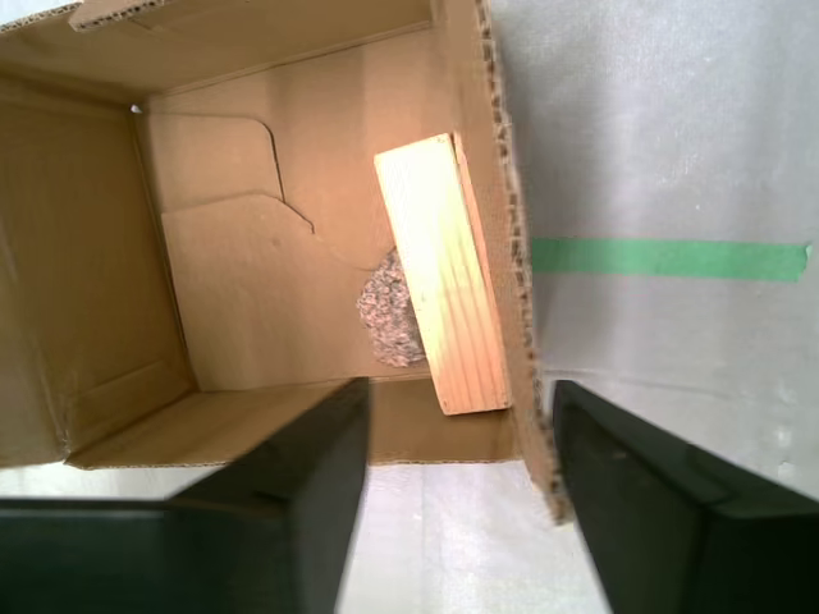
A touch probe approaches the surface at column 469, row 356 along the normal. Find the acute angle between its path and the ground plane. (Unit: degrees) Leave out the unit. 85
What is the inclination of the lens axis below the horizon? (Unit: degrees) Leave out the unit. 72
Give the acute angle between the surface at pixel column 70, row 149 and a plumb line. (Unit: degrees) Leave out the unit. 0
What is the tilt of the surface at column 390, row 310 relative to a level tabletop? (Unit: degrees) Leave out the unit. 9
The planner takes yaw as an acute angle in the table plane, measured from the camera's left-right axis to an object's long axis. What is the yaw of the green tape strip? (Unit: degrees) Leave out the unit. 0
